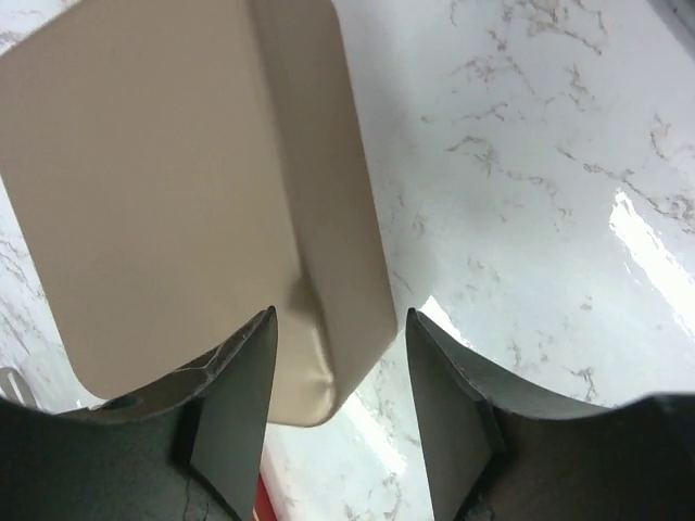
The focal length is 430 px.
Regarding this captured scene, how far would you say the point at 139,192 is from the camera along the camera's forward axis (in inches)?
6.96

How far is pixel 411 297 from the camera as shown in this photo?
0.21 meters

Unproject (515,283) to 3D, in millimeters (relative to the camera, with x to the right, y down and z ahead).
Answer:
(73, 10, 182)

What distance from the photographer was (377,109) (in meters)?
0.19

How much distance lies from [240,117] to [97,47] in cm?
7.5

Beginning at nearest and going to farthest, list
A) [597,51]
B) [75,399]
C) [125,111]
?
[597,51]
[125,111]
[75,399]

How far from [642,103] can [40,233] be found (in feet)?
0.91

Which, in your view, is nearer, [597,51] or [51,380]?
[597,51]

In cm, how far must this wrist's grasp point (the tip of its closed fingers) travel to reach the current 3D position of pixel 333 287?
1.8

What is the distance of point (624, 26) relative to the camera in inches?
5.58

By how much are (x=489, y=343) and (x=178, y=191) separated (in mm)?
150

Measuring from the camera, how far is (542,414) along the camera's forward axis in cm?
6.1

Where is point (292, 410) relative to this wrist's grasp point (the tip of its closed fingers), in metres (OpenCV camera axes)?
(-0.019, 0.039, 0.020)

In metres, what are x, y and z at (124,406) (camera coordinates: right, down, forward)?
(-0.037, 0.024, 0.070)

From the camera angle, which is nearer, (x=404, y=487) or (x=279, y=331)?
(x=279, y=331)

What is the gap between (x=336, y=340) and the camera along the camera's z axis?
161 mm

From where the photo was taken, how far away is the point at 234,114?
0.477 ft

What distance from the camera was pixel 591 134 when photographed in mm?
154

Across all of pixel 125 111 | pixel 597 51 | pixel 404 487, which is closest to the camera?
pixel 597 51

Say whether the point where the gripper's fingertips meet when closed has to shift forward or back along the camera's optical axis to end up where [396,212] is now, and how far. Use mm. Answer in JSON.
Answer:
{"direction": "forward", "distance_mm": 49}

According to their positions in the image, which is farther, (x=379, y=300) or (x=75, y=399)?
(x=75, y=399)

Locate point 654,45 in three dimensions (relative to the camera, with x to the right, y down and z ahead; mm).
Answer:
(103, -72, 140)

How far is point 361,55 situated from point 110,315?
17.3 centimetres

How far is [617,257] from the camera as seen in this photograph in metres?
0.16

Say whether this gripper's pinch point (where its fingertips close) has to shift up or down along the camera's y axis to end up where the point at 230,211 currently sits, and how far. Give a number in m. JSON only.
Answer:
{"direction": "up", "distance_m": 0.039}

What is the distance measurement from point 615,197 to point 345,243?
103 mm
